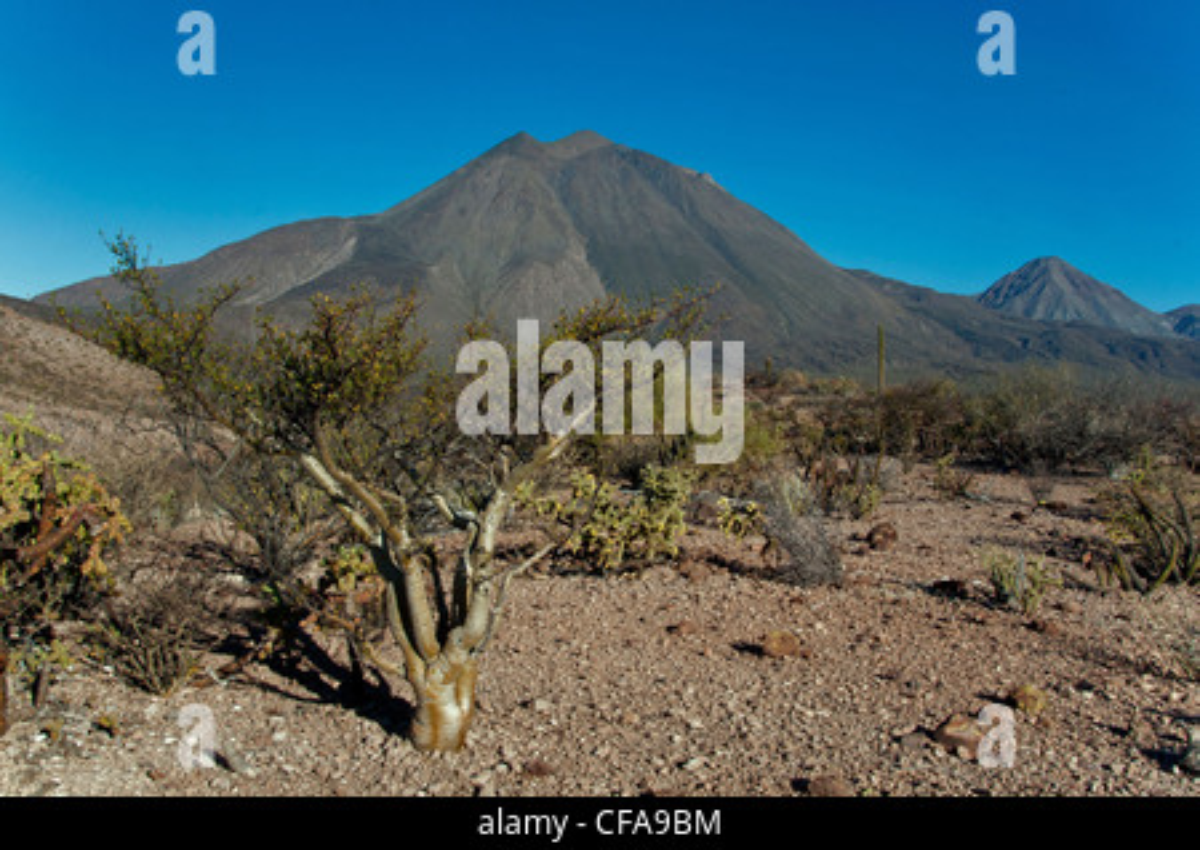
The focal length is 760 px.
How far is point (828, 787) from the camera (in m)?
3.199
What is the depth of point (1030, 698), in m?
3.889
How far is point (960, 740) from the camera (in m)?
3.560
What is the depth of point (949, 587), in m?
5.896
